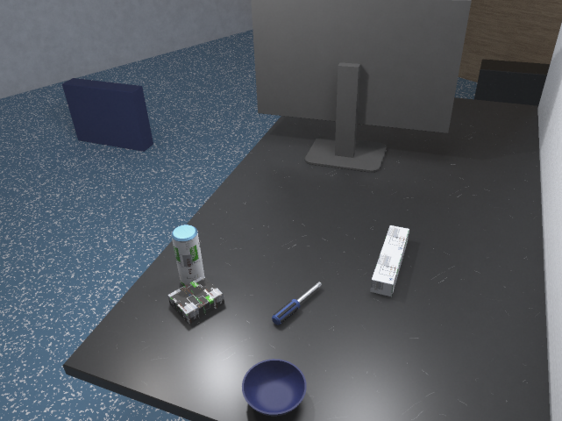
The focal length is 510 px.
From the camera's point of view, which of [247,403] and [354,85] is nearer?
[247,403]

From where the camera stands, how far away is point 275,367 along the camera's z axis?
88.4cm

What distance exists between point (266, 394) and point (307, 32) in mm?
933

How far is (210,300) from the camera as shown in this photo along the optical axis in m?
1.008

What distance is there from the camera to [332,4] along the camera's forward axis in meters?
1.297

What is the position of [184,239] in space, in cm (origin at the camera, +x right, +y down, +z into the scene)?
(-19.2, 5.7, 100.2)

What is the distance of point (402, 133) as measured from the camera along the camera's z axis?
1630mm

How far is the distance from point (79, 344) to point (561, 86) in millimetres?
1730

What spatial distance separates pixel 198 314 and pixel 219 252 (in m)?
0.207

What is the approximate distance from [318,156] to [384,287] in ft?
1.890

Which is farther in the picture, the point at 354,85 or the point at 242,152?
the point at 242,152

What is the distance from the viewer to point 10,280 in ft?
6.873

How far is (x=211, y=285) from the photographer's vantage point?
3.424ft

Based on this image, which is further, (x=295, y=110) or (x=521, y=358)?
(x=295, y=110)

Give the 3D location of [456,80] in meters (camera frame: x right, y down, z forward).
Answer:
(0.442, -0.329, 1.307)

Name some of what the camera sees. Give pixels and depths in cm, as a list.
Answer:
- bowl (273,387): 86.8 cm
- box (389,261): 107.8 cm
- can (188,253): 102.1 cm

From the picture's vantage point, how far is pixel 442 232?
3.970 feet

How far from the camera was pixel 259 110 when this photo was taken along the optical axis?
1.535 meters
